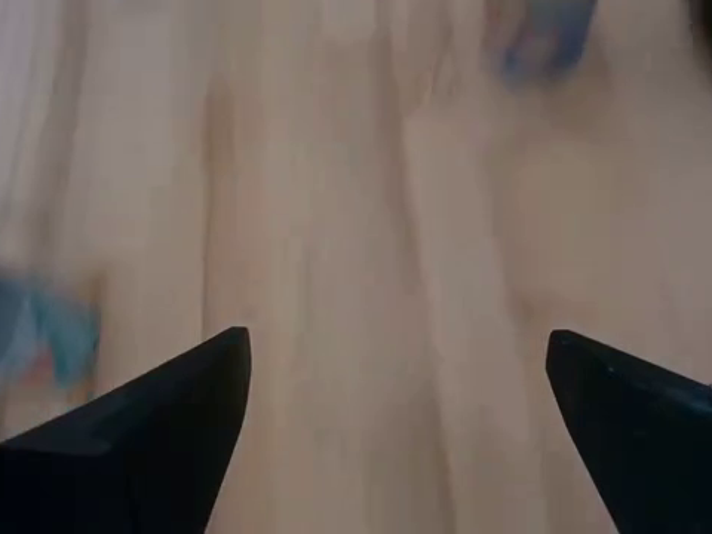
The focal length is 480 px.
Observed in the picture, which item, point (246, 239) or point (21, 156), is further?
point (21, 156)

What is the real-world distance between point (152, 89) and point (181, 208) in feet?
0.37

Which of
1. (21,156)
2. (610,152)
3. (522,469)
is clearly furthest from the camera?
(21,156)

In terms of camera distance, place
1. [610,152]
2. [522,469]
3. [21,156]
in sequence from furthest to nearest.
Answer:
[21,156], [610,152], [522,469]

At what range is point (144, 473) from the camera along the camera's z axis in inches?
2.52

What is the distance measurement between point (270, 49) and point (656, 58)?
267mm

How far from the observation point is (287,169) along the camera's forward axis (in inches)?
12.86

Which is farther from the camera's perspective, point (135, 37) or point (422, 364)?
point (135, 37)

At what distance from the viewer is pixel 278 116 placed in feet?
1.12

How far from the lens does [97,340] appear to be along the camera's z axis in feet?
1.01

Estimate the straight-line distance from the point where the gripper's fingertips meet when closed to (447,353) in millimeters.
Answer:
167

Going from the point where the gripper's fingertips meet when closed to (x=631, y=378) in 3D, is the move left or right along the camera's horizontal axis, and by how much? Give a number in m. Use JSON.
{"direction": "right", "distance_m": 0.034}

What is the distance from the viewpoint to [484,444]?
0.819 feet

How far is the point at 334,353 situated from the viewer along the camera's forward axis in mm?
280

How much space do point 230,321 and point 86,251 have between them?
0.12 meters

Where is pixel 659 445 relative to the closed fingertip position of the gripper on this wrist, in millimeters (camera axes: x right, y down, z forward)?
(35, 8, -36)

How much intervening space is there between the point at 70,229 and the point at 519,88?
1.068ft

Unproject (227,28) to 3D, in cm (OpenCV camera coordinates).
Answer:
(-10.1, -18.7, 37.9)

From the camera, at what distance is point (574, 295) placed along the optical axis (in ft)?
0.87

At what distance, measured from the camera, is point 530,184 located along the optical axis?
11.52 inches

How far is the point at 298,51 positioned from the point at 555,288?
249 mm

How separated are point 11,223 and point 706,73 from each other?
48.5 centimetres

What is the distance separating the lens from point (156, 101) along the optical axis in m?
0.37

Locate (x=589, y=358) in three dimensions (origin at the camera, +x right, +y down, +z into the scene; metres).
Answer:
(0.045, 0.017, 0.090)

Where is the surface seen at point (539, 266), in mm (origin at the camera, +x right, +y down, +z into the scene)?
(106, 0, 275)

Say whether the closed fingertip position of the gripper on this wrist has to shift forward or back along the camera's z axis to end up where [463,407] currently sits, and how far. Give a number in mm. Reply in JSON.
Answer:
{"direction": "forward", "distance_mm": 148}

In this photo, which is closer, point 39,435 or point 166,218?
point 39,435
